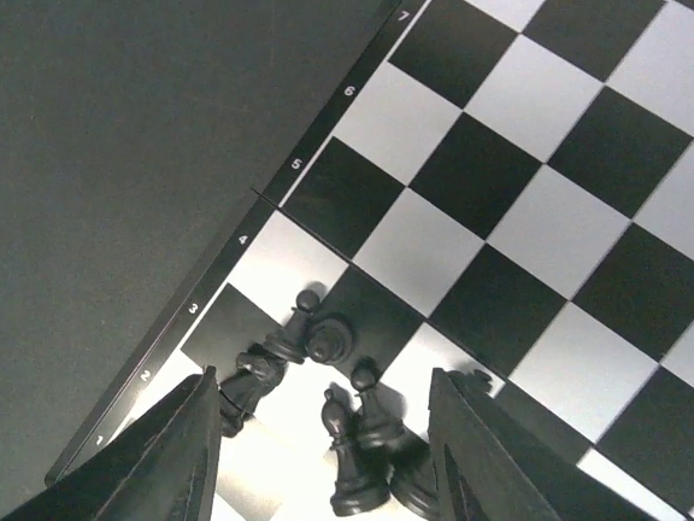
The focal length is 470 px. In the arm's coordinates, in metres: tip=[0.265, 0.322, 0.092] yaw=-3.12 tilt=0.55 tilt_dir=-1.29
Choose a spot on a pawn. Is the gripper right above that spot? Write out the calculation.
Pawn: pixel (381, 427)
Where the gripper would land: (353, 346)
Offset right in the image ≈ 0.010 m
Offset up in the image ≈ -0.023 m
Image right, in the arm's axes = (cos(yaw), sin(yaw)) = (cos(-3.12), sin(-3.12)) = (-1.000, -0.022)
Image up, in the arm's axes = (-sin(yaw), cos(yaw)) = (0.022, -1.000)
Move = offset right × image right + offset up × image up = 0.010 × (-1.000, -0.022) + (-0.023) × (0.022, -1.000) = (-0.011, 0.023) m
Goal = tip + move = (0.265, 0.322) + (-0.011, 0.023) = (0.254, 0.345) m
Distance to move = √((-0.011)² + 0.023²) = 0.025 m
Lined up (within 0.02 m)? 0.025 ≥ 0.02, so no
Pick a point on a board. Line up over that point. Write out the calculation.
Board: pixel (488, 200)
Where the gripper would land: (353, 346)
Offset right in the image ≈ 0.045 m
Offset up in the image ≈ 0.048 m
Image right, in the arm's axes = (cos(yaw), sin(yaw)) = (cos(-3.12), sin(-3.12)) = (-1.000, -0.022)
Image up, in the arm's axes = (-sin(yaw), cos(yaw)) = (0.022, -1.000)
Move = offset right × image right + offset up × image up = 0.045 × (-1.000, -0.022) + 0.048 × (0.022, -1.000) = (-0.044, -0.049) m
Goal = tip + move = (0.265, 0.322) + (-0.044, -0.049) = (0.221, 0.273) m
Distance to move = √((-0.044)² + (-0.049)²) = 0.066 m
Already lined up (within 0.02 m)? 0.066 ≥ 0.02, so no
